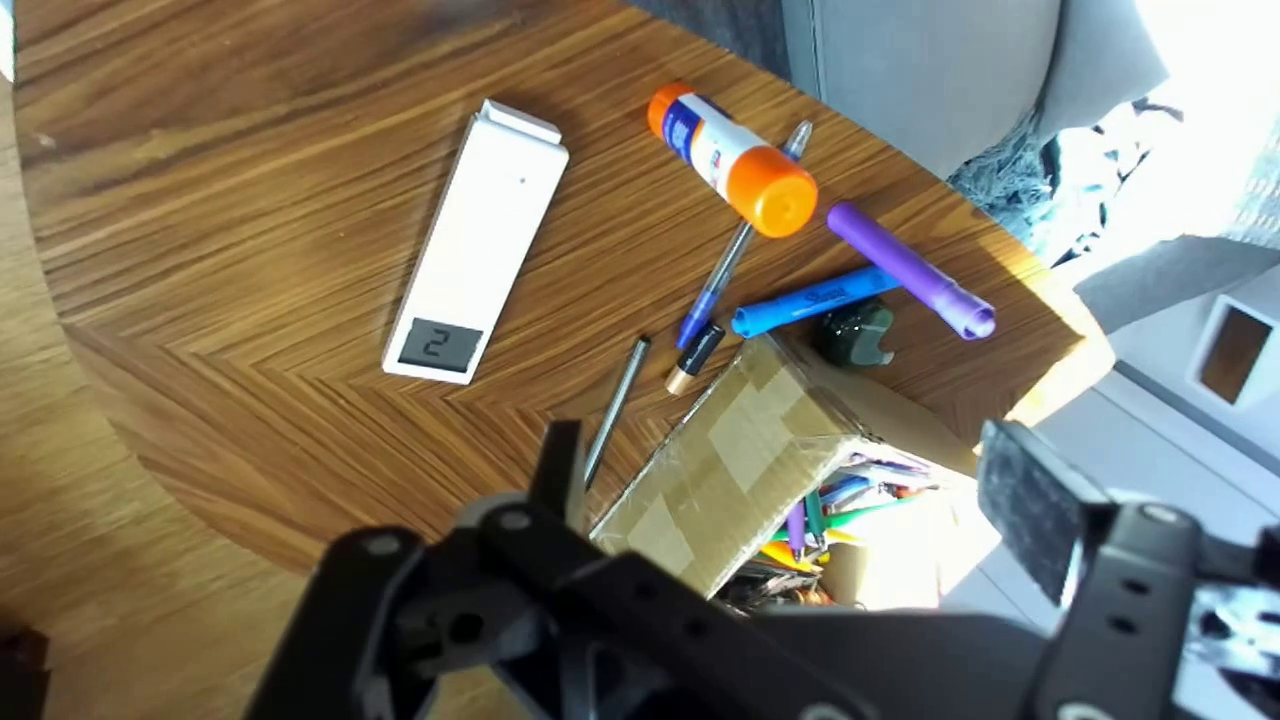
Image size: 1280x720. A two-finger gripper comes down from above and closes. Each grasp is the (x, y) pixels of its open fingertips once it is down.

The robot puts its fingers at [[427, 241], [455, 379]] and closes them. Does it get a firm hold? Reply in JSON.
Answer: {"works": false, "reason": "finger_hits_object"}

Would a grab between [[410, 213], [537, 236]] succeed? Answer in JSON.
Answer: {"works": true}

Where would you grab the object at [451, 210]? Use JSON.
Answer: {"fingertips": [[395, 234], [530, 268]]}

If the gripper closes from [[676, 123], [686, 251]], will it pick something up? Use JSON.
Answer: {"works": false, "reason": "misses"}

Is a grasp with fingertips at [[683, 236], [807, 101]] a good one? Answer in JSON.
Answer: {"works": true}

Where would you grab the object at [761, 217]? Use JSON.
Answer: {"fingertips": [[707, 223], [786, 120]]}

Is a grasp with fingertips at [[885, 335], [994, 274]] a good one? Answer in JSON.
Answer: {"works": true}

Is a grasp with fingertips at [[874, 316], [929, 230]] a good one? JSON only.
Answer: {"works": false, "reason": "misses"}

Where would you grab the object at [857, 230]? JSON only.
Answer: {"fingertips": [[925, 327], [943, 256]]}

